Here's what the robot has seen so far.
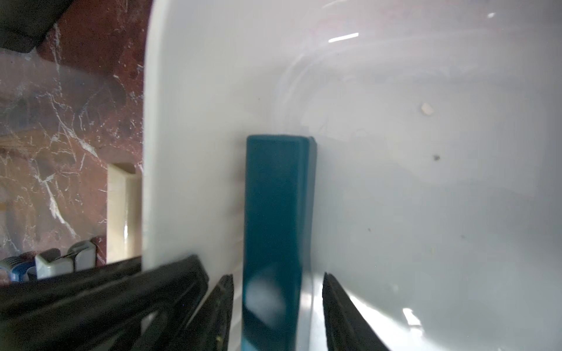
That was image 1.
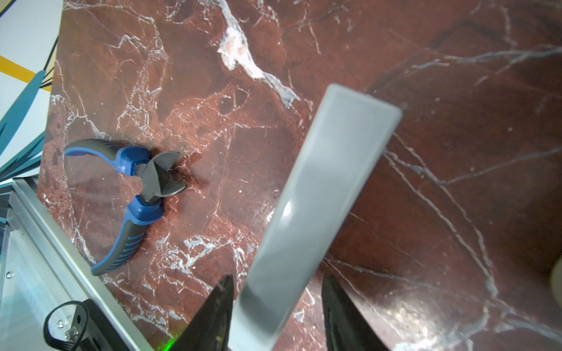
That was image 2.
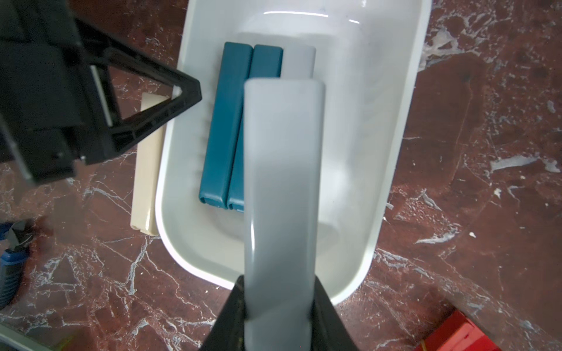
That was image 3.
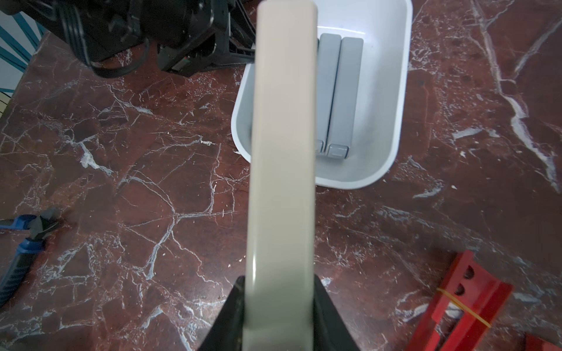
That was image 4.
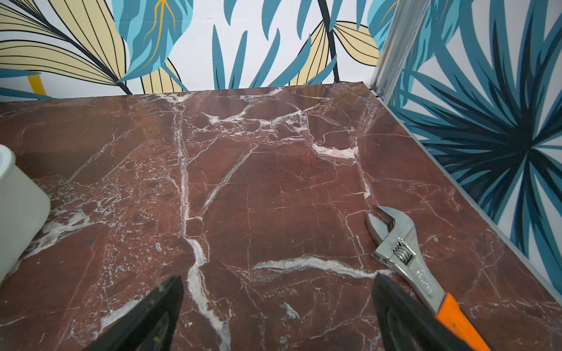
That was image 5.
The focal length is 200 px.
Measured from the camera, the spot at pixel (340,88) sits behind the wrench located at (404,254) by 0.224 metres.
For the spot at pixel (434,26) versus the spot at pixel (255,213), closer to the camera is the spot at pixel (255,213).
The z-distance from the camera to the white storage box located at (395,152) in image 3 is 0.128 metres.
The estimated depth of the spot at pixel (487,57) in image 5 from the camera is 0.257 metres.
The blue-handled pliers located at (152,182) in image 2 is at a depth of 0.143 metres.
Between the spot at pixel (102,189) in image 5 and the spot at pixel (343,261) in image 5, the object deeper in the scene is the spot at pixel (102,189) in image 5.
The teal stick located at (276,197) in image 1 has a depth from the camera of 0.078 metres.
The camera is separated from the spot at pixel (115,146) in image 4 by 0.311 metres.
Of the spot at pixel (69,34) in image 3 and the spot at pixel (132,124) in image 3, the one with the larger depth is the spot at pixel (132,124) in image 3.
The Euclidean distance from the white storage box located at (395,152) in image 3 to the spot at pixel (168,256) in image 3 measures 0.264 metres.
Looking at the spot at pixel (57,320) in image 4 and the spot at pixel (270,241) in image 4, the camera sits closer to the spot at pixel (270,241) in image 4.
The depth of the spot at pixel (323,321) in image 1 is 0.109 metres.
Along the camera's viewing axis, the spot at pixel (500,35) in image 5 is 0.244 metres out.
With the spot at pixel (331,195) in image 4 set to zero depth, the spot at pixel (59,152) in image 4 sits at 0.079 metres.
